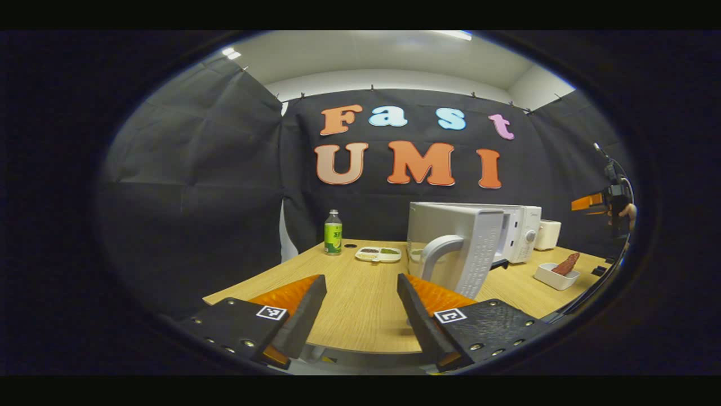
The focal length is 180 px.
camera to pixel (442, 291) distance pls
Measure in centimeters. I'd estimate 10.6 cm.
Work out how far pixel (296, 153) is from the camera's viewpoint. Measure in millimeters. It's about 1178 mm away.
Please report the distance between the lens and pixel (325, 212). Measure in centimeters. It's about 110.6 cm away.
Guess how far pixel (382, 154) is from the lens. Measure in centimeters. 102.5 cm, roughly.
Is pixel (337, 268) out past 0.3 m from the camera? yes
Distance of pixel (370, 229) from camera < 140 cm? yes
